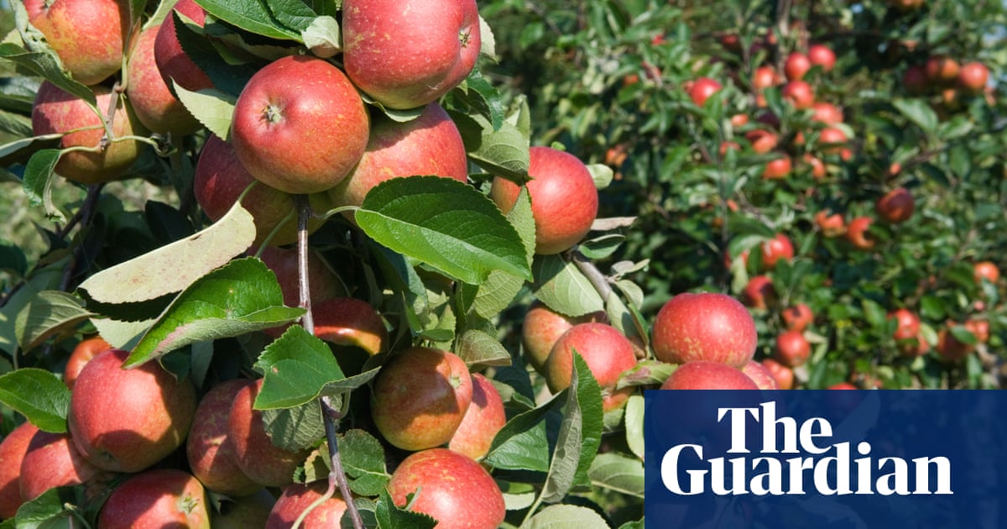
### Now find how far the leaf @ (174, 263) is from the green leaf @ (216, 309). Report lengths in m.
0.050

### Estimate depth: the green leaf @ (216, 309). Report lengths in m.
0.636

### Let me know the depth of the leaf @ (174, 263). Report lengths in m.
0.669

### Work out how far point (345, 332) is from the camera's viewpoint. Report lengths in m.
0.736

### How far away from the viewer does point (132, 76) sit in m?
0.793

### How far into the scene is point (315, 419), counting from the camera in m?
0.682

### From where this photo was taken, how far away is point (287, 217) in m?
0.704

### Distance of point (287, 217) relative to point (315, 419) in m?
0.111

